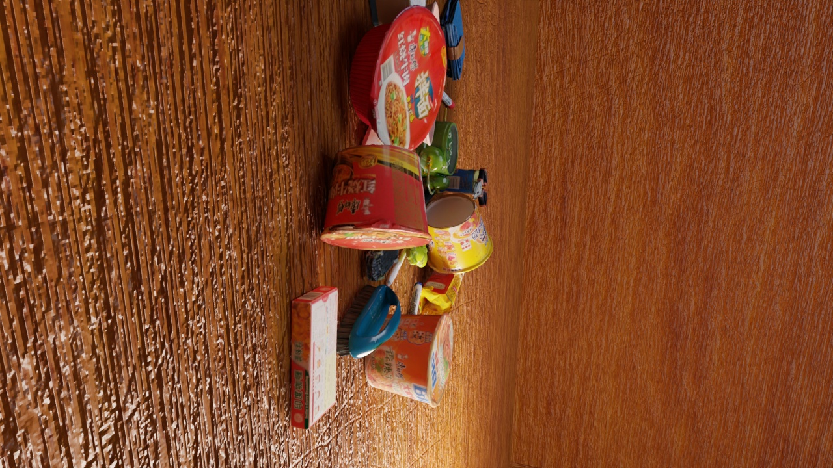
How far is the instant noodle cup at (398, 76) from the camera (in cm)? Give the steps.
Edge pixels: (409, 6), (409, 150)
Physical size ~ 19.5 cm
Apparent size = 150 - 6 = 144 px
Focal length ~ 600 px
Depth = focal length * physical size / apparent size = 600 * 19.5 / 144 = 81.2 cm
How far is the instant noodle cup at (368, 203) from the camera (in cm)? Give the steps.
Edge pixels: (320, 237), (430, 236)
Physical size ~ 13.7 cm
Apparent size = sqrt((430 - 320)**2 + (237 - 236)**2) = 110 px
Depth = focal length * physical size / apparent size = 600 * 13.7 / 110 = 74.7 cm
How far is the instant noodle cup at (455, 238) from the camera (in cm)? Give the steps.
Edge pixels: (459, 193), (459, 273)
Physical size ~ 15.8 cm
Apparent size = 273 - 193 = 80 px
Depth = focal length * physical size / apparent size = 600 * 15.8 / 80 = 118.5 cm
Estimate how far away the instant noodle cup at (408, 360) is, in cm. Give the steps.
Edge pixels: (431, 314), (431, 406)
Physical size ~ 15.0 cm
Apparent size = 406 - 314 = 92 px
Depth = focal length * physical size / apparent size = 600 * 15.0 / 92 = 97.8 cm
